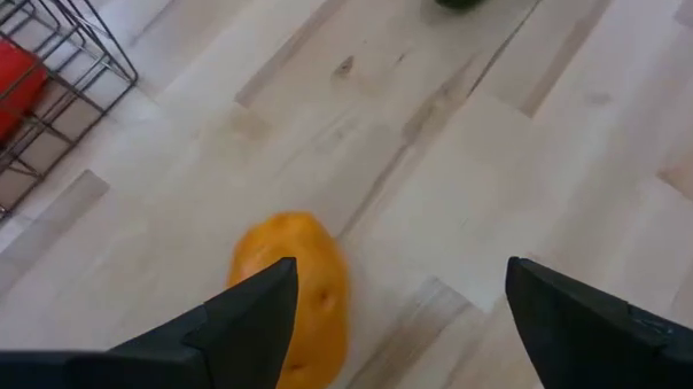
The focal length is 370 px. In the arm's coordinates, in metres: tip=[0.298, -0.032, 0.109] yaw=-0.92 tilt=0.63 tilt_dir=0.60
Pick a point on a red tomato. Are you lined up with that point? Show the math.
Red tomato: at (18, 100)
Where the gripper would land if lowered vertically: (380, 294)
Gap right in the picture ≈ -0.236 m
Gap up in the picture ≈ 0.122 m
Picture right, in the arm's axes = (cos(yaw), sin(yaw)) = (cos(-0.92), sin(-0.92)) = (0.606, -0.796)
Picture up, in the arm's axes = (-sin(yaw), cos(yaw)) = (0.796, 0.606)
Move = gap right × picture right + gap up × picture up = -0.236 × (0.606, -0.796) + 0.122 × (0.796, 0.606) = (-0.046, 0.262) m
Goal = tip + move = (0.298, -0.032) + (-0.046, 0.262) = (0.252, 0.230) m
Distance to move = √((-0.046)² + 0.262²) = 0.266 m
Lined up (within 0.02 m)? 0.266 ≥ 0.02, so no
